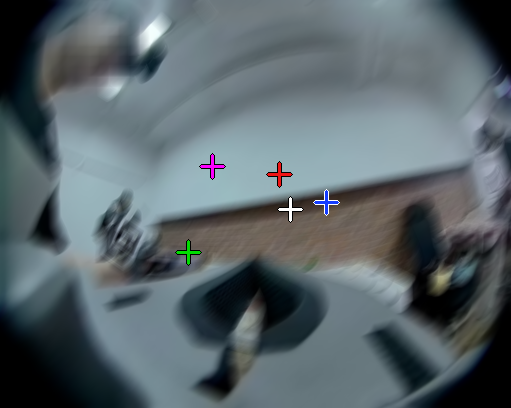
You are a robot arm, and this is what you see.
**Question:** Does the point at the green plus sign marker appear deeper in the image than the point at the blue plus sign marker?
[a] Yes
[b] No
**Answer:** a

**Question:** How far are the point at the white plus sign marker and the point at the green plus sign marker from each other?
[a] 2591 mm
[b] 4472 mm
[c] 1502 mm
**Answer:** c

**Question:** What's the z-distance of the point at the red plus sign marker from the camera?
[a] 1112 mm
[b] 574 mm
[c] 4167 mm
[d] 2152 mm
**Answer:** a

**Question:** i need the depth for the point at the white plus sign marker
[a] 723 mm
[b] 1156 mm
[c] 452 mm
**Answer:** b

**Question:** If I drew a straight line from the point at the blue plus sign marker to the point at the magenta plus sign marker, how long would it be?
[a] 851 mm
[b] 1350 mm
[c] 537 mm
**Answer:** b

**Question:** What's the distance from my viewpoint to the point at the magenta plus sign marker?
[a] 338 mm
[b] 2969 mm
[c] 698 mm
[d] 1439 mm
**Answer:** d

